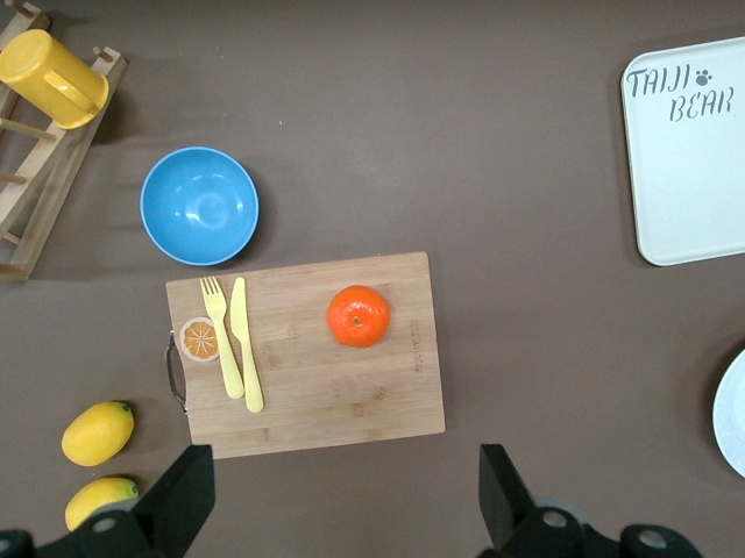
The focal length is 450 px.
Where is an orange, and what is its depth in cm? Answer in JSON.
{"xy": [357, 314], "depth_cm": 51.1}
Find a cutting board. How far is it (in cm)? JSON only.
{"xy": [332, 394], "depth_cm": 57.9}
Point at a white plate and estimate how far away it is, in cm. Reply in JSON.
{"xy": [683, 93], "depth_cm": 56.3}
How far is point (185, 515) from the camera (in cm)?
12.8
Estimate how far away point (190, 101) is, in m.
0.557
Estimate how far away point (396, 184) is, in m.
0.571
